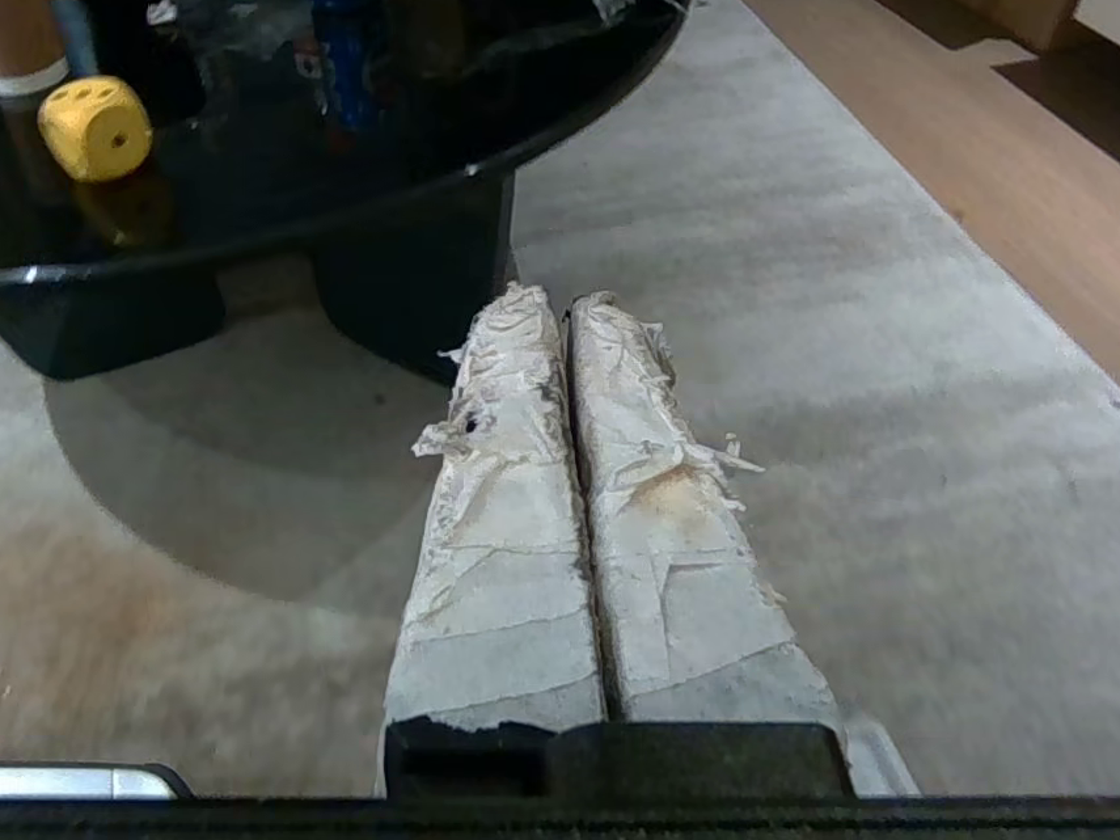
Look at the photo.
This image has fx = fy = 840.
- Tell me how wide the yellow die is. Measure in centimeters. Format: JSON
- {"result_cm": 6.8}
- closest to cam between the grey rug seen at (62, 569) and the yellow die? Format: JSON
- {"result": "yellow die"}
